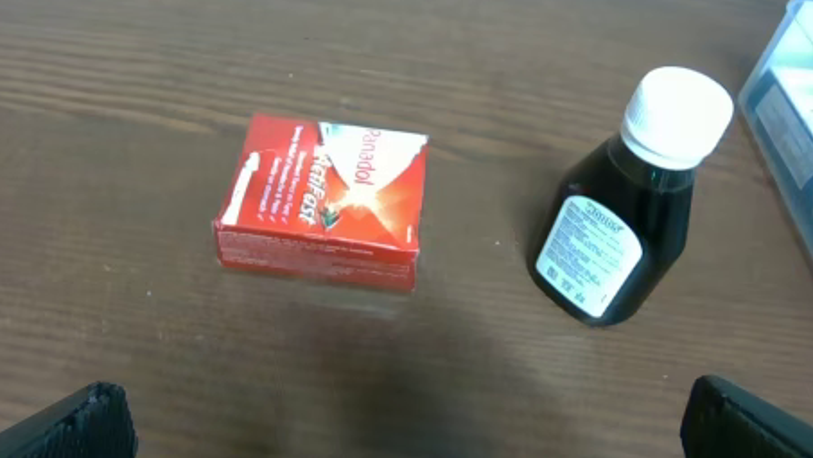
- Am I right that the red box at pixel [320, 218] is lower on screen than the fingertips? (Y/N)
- N
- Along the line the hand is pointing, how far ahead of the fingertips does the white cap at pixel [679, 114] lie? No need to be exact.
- 11 cm
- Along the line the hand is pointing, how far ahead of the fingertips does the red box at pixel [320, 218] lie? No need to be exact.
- 14 cm
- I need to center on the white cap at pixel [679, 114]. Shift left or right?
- Right
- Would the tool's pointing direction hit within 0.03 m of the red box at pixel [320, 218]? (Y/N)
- N
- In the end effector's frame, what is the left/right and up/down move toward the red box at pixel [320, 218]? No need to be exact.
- 3 cm to the left / 4 cm down
